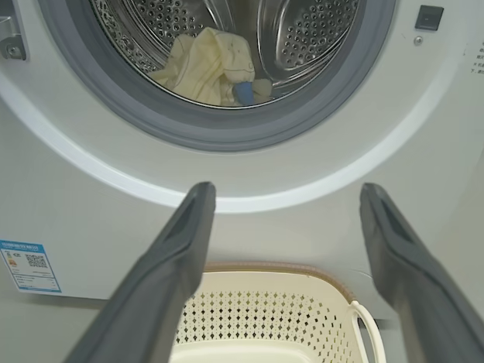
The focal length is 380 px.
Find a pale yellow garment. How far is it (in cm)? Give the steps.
Position in the image: (208, 65)
Edge pixels: (170, 52), (252, 80)
Apparent size = √((252 - 170)² + (80 - 52)²) = 87 px
Real size ≈ 12.6 cm
Distance from the camera = focal length × real size / apparent size = 380 × 12.6 / 87 = 55.0 cm
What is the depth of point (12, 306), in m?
0.533
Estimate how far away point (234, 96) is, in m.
0.535
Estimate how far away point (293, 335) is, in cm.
51.3
